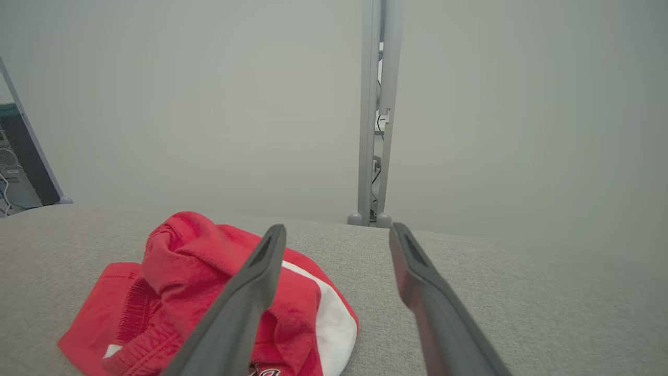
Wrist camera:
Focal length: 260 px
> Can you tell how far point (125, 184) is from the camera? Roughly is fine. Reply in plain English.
That's 76 centimeters.
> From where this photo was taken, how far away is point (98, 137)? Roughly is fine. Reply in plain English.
I'd say 71 centimeters.
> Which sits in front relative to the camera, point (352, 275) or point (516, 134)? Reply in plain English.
The closer one is point (352, 275).
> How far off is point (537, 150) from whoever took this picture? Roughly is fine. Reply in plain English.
Roughly 54 centimeters from the viewpoint.
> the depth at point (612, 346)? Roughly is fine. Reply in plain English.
That's 19 centimeters.
